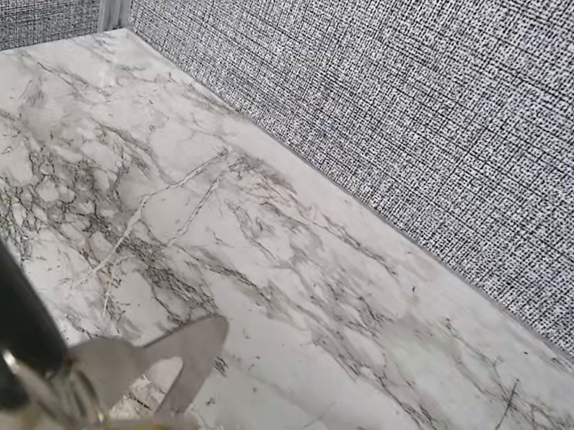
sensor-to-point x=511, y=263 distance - 25.4 in
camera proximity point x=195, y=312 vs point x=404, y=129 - Point x=195, y=312
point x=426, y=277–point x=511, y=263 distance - 3.8 in
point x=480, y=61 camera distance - 23.7 in
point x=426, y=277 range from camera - 24.3 in
